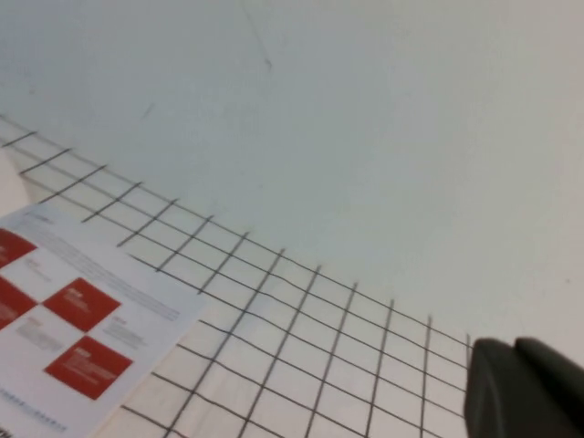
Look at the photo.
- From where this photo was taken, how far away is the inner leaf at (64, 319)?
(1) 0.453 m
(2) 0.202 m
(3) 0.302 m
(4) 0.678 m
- (1) 0.453 m
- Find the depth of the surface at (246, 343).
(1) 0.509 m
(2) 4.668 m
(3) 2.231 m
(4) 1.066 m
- (1) 0.509 m
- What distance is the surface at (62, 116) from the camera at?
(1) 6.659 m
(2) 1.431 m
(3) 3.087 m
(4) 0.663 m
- (4) 0.663 m
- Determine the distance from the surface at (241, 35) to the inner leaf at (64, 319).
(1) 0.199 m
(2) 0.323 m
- (2) 0.323 m
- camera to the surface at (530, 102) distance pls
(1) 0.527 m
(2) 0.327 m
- (1) 0.527 m
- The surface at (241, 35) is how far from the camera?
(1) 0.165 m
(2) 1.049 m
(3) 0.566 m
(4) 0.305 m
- (3) 0.566 m
